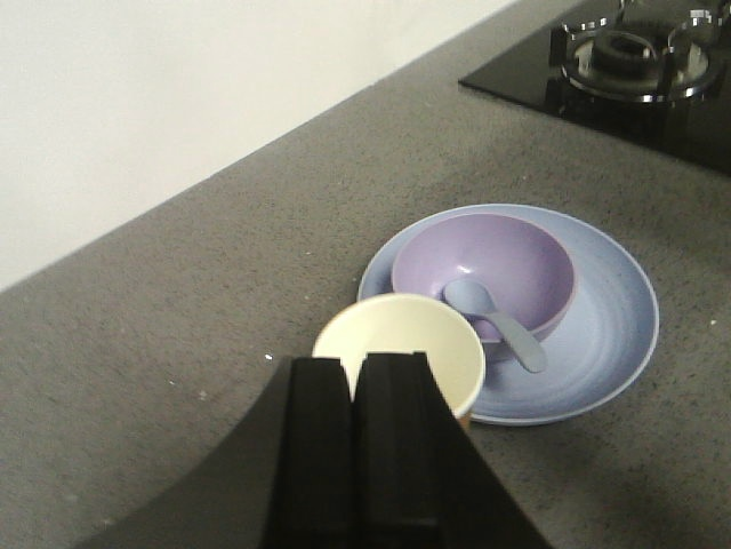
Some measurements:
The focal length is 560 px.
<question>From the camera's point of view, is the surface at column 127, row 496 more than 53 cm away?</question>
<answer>No</answer>
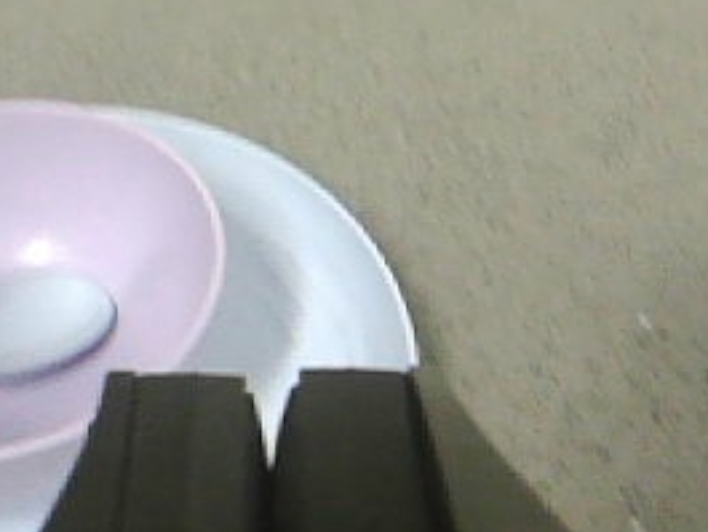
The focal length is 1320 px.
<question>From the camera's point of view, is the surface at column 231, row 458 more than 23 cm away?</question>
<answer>No</answer>
